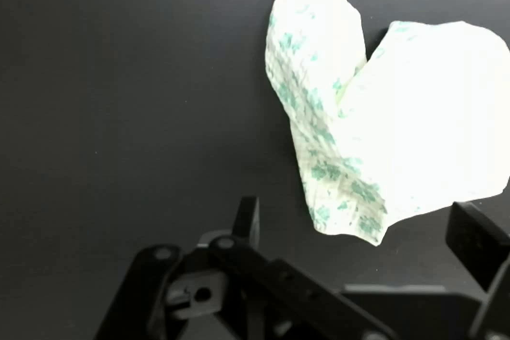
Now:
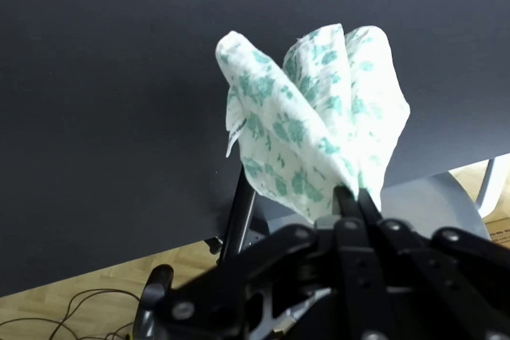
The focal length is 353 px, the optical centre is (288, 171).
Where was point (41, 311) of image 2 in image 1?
out of view
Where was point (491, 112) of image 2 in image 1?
out of view
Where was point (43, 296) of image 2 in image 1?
out of view
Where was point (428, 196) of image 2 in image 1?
out of view
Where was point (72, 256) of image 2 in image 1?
out of view
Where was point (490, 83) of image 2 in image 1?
out of view
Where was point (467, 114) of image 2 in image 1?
out of view
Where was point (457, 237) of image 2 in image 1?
on the gripper
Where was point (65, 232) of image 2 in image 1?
out of view
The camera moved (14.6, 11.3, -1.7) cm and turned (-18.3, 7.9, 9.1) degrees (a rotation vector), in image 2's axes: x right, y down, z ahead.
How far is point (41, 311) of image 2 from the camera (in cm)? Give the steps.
Match in image 1: out of view, so can't triangulate
Estimated depth ≈ 167.0 cm
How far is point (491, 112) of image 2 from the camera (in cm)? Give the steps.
Match in image 1: out of view, so can't triangulate
Estimated depth ≈ 55.5 cm
